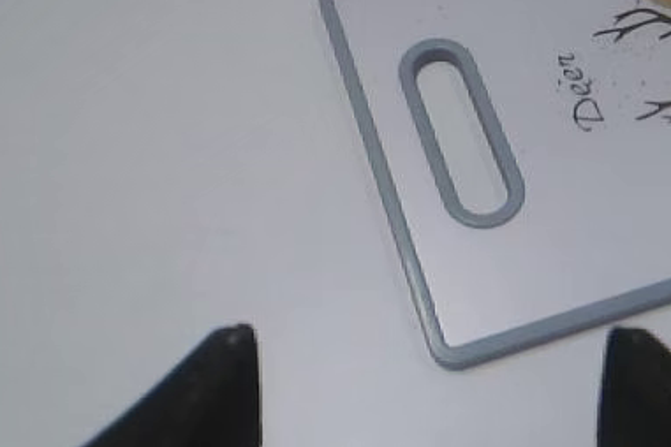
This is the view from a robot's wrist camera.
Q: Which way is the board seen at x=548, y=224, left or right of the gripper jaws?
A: Right.
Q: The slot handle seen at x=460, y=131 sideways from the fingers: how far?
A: Right by 0.020 m.
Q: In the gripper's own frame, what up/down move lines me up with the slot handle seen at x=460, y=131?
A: Down by 0.063 m.
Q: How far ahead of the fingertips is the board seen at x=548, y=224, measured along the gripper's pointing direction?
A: 0.262 m.
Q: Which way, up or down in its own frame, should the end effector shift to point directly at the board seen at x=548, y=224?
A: Down.
